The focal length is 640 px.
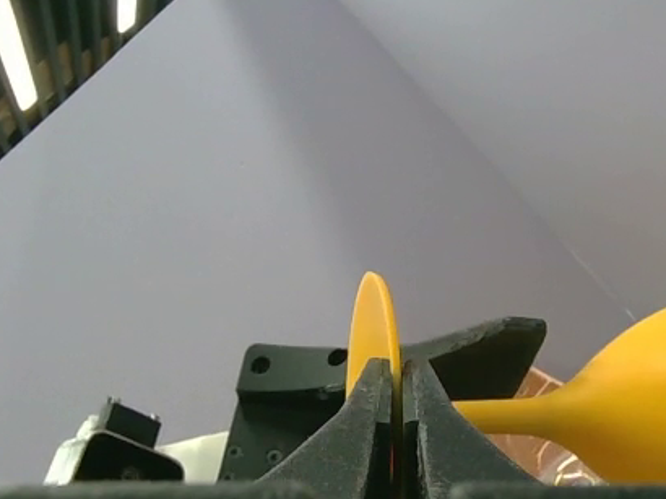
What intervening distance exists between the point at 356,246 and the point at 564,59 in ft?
1.28

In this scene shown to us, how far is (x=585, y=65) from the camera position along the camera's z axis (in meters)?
0.76

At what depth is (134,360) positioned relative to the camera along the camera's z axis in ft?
2.92

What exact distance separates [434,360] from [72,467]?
134mm

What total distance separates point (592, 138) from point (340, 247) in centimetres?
38.9

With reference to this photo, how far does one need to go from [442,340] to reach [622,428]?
0.07 m

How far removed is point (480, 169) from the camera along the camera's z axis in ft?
3.40

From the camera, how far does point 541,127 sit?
2.937 feet

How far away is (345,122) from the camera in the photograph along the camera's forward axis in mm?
982

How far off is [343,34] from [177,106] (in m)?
0.27

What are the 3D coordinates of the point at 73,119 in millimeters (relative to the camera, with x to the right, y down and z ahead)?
(-341, -170, 900)

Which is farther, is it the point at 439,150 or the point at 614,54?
the point at 439,150

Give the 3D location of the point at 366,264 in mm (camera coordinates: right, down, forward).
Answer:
(52, 23, 973)

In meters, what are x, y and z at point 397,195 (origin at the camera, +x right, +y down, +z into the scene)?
(0.101, -0.082, 0.994)

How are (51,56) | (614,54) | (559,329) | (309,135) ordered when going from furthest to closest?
(51,56)
(559,329)
(309,135)
(614,54)

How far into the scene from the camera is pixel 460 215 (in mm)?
1019

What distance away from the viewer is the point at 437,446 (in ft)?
0.29

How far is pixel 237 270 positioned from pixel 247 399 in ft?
2.27

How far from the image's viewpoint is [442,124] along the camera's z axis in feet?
3.36

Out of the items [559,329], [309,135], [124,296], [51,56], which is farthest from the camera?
[51,56]

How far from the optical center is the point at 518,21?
2.562 feet

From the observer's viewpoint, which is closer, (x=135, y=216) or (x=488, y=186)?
(x=135, y=216)
